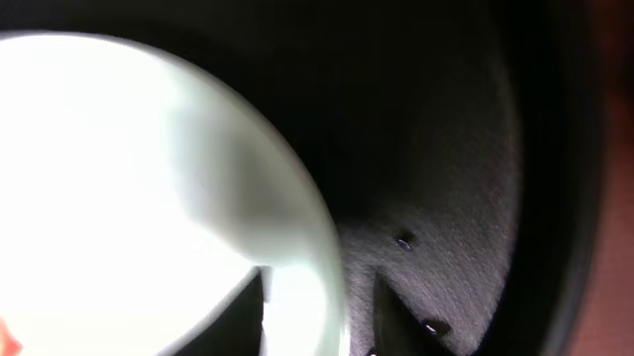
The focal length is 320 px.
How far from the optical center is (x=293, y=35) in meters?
0.113

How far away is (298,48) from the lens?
11.4 cm

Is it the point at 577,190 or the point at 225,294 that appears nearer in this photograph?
the point at 577,190

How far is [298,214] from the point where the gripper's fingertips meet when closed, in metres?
0.030

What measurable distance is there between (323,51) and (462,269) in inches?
3.71

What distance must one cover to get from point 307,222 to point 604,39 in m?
0.120

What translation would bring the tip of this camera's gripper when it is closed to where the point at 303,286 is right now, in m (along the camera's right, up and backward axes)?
(-0.004, -0.005, -0.023)

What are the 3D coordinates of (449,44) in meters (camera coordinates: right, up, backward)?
(0.047, 0.046, -0.111)

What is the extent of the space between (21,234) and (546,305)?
19.3 centimetres

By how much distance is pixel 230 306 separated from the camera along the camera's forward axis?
6.9 cm

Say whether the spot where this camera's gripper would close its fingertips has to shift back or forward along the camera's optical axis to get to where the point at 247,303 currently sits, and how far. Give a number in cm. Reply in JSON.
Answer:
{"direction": "back", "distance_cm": 2.1}

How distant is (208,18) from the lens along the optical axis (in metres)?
0.115

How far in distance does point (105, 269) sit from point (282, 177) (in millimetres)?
78

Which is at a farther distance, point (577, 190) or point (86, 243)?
point (86, 243)

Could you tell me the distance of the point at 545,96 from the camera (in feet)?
0.340

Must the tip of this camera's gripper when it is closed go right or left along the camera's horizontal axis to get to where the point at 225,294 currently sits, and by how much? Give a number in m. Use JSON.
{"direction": "left", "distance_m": 0.033}

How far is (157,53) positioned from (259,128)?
45mm

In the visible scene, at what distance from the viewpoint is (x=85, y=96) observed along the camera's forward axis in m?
0.113

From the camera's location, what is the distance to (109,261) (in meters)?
0.122

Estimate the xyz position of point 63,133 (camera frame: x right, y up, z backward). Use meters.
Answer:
(-0.091, 0.016, -0.116)

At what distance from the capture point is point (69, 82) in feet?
0.371

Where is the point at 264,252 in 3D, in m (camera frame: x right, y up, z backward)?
(-0.018, -0.028, -0.118)

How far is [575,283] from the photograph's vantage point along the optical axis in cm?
10.4

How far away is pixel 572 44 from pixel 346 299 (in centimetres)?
11.2
